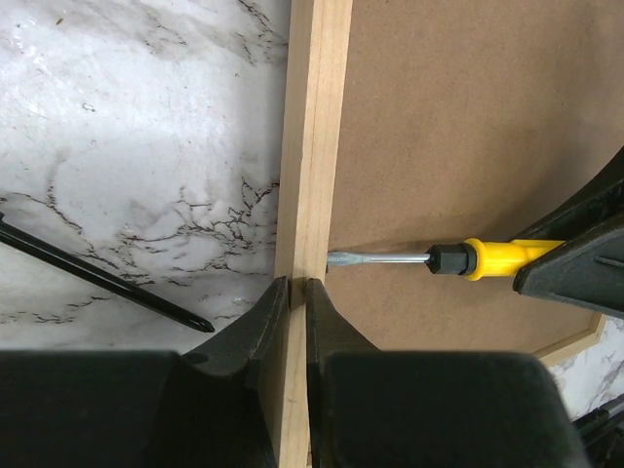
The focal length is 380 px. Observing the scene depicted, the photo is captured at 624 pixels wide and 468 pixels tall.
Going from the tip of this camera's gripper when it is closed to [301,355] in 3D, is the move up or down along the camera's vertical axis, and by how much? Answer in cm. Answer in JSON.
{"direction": "down", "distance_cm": 3.0}

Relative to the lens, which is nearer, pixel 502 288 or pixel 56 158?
pixel 56 158

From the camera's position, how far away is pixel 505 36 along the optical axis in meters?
0.184

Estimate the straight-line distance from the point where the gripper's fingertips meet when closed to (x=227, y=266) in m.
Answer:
0.032

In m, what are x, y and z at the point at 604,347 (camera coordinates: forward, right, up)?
(0.406, 0.311, -0.117)

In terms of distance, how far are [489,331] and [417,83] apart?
169 mm

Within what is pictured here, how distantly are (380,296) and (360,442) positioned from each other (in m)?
0.159

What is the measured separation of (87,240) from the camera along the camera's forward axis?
12.9 centimetres

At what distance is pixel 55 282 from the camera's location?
12.6 centimetres

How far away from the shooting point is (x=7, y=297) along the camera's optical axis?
0.395 ft

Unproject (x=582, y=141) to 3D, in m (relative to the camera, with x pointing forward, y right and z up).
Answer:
(0.244, 0.172, 0.062)

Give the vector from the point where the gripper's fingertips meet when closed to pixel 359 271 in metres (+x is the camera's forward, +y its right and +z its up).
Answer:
(0.027, 0.027, 0.004)

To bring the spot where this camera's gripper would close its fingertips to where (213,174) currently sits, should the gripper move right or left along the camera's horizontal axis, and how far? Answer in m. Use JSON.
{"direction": "left", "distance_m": 0.033}

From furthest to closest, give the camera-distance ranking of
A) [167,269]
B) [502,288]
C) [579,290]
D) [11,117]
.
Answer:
[502,288]
[579,290]
[167,269]
[11,117]

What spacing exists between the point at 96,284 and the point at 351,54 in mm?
125

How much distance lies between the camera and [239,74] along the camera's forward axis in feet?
0.481

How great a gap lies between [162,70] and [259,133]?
0.042 m

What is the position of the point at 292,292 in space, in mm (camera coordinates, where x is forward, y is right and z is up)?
(147, -9, -21)

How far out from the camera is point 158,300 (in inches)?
5.58

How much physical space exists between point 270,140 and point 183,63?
1.68 inches

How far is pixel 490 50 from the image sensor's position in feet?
0.593

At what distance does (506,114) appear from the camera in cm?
19.8

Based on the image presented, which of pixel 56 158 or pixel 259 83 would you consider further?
pixel 259 83

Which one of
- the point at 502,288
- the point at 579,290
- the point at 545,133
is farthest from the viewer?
the point at 502,288

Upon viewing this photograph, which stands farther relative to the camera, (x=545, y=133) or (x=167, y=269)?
(x=545, y=133)

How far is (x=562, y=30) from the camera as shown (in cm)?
20.5

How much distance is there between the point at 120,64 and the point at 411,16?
114mm
